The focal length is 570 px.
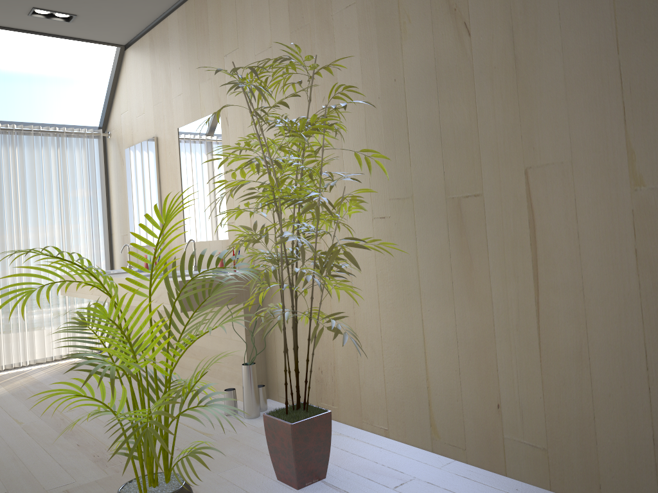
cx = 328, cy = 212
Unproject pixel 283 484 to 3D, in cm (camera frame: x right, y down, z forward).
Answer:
(-18, 108, 225)

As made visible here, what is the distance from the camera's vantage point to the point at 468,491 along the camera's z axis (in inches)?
82.1

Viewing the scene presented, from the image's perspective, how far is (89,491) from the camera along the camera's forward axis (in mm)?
2318

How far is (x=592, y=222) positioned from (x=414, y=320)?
91cm

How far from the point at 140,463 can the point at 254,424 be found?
1258 millimetres

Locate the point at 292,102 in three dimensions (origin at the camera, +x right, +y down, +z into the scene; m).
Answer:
(-0.20, -0.61, 3.16)

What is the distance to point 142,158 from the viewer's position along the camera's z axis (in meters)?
4.78

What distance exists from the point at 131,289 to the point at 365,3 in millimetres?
1728

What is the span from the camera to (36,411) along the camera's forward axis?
3531 millimetres

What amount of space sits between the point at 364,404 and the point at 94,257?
137 inches

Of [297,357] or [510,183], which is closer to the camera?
[510,183]

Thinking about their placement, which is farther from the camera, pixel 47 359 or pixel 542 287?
pixel 47 359

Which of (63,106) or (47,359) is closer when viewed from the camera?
(47,359)

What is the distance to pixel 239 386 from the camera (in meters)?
3.45

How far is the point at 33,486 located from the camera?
241 cm

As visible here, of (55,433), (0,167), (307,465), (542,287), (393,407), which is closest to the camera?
(542,287)

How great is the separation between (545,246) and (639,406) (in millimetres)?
582

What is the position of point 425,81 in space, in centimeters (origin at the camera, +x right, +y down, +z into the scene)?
(41, -56, 243)

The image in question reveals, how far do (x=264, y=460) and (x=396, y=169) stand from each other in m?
1.42

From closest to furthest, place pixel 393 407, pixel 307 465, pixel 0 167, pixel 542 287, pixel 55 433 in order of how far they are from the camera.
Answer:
pixel 542 287
pixel 307 465
pixel 393 407
pixel 55 433
pixel 0 167

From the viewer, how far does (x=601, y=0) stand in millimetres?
1851

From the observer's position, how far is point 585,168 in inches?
75.2

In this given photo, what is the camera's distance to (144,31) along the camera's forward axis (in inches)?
185
